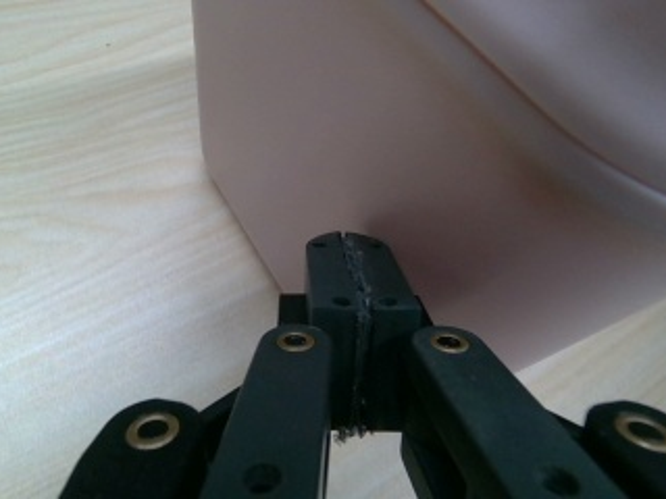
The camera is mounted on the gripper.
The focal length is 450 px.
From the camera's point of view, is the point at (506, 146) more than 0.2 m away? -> no
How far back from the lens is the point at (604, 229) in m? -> 0.064 m
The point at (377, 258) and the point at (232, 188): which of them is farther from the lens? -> the point at (232, 188)
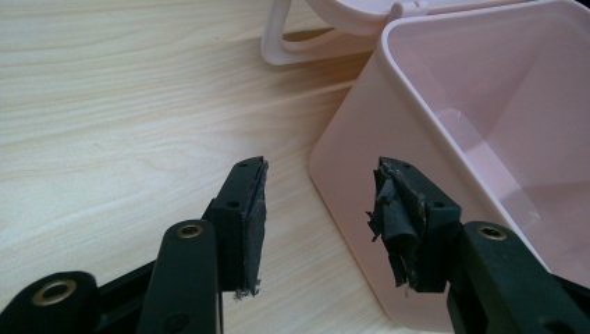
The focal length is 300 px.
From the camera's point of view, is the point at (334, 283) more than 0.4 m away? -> no
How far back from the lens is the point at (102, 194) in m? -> 0.194 m
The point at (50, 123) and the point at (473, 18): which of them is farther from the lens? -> the point at (50, 123)
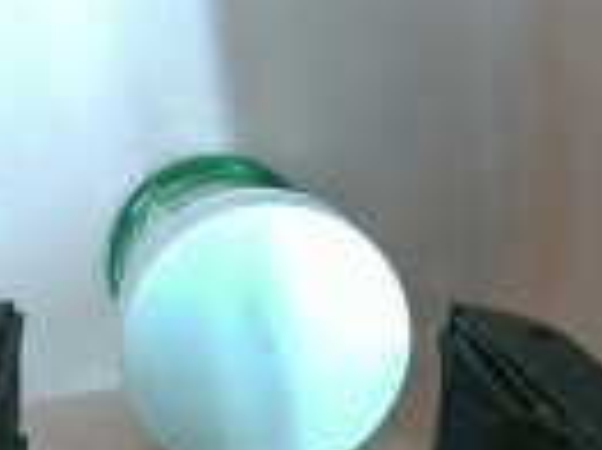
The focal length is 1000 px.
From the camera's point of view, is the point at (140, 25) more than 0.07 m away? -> yes
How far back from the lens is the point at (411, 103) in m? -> 0.188 m
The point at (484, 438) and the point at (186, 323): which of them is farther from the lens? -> the point at (186, 323)
